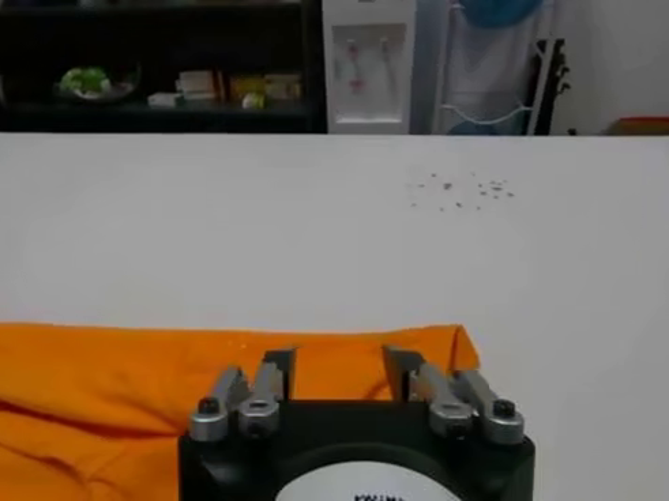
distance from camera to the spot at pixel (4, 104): 1901mm.
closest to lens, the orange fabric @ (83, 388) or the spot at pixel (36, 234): The orange fabric @ (83, 388).
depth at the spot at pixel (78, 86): 1814mm.
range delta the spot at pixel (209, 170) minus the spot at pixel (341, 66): -941mm.
